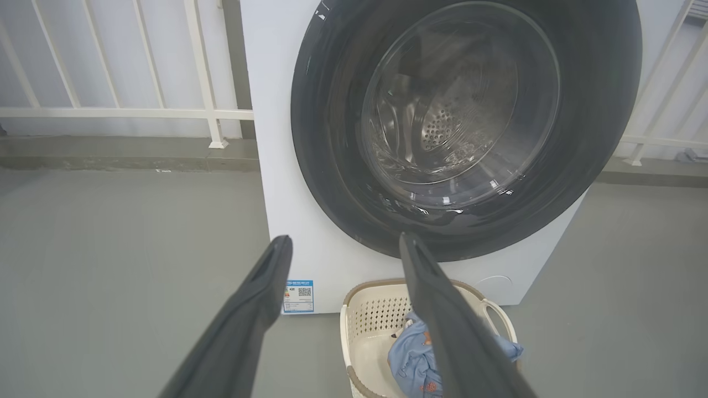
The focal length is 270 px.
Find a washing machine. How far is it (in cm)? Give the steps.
Location: (443, 105)
Edge pixels: (259, 156), (609, 156)
Size in the image = 609 - 259 = 350 px
Physical size ≈ 51.4 cm
Depth = focal length * physical size / size in the image = 270 * 51.4 / 350 = 39.7 cm
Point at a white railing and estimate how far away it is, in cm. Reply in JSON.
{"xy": [210, 114], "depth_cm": 104.9}
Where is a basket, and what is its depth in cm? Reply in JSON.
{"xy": [377, 303], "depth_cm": 56.2}
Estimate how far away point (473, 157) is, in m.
0.477
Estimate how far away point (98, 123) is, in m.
1.071
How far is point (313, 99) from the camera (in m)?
0.340
